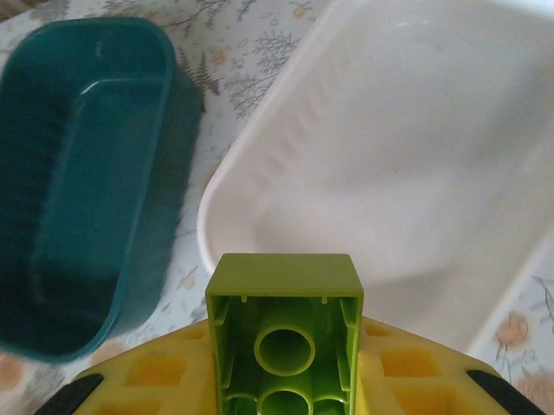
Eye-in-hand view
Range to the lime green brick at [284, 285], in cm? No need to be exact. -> 7 centimeters.
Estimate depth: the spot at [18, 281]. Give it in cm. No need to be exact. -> It's about 29 centimeters away.
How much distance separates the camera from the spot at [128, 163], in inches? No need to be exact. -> Estimated at 12 inches.
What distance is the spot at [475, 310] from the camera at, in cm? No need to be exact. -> The camera is 16 centimeters from the spot at [475, 310].
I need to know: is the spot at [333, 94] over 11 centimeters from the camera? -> yes
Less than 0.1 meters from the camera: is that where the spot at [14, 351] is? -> no
